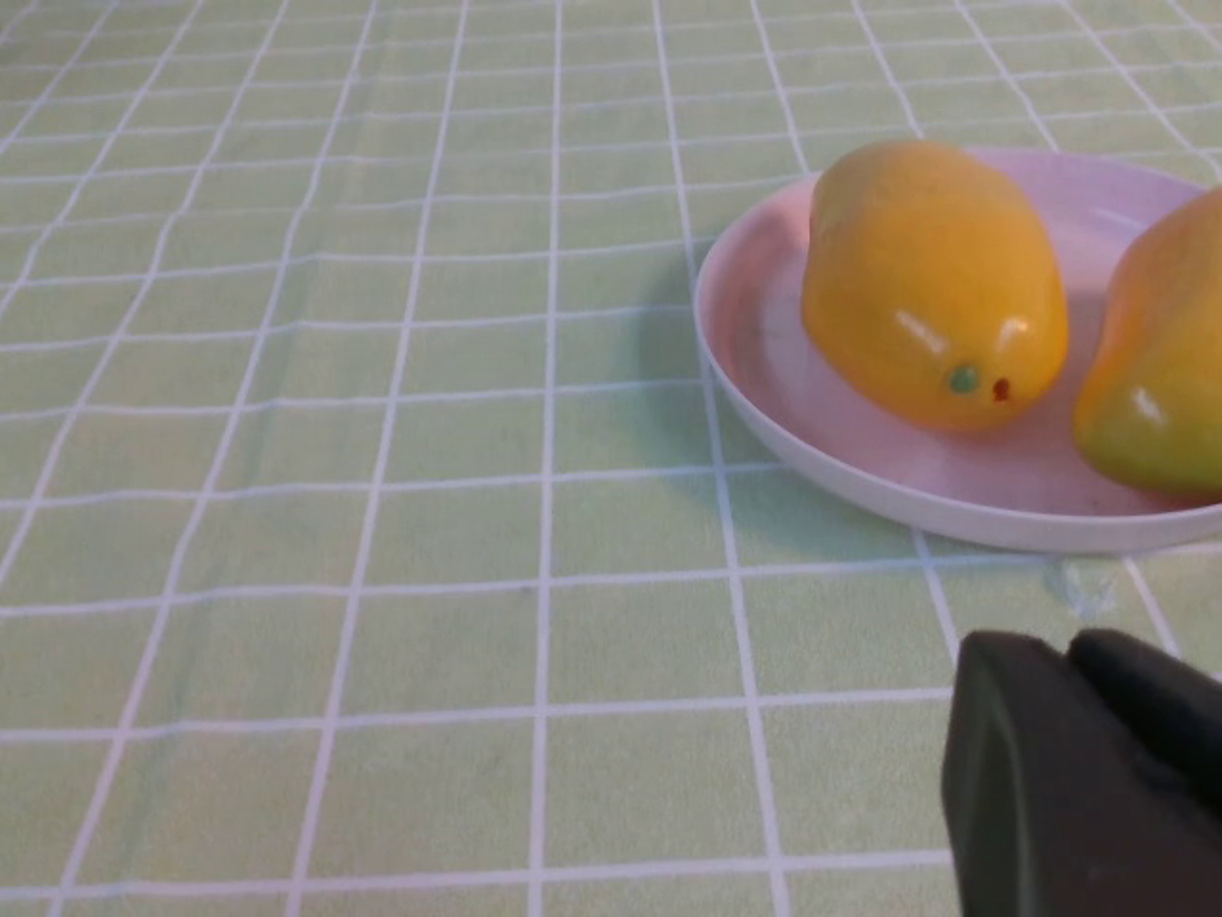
Q1. Is a gripper opening of 10 cm too small to fit around the yellow fruit at (934, 277)?
A1. No.

Q2. Which horizontal direction must the yellow fruit at (934, 277) itself travel to be centred in the picture?
A2. Left.

Q3. In the wrist camera's frame, what's the left/right, up/down and forward/back translation from the yellow fruit at (934, 277) to the pink plate at (764, 365)?
A3. Left by 3.3 cm, down by 1.6 cm and forward by 6.5 cm.

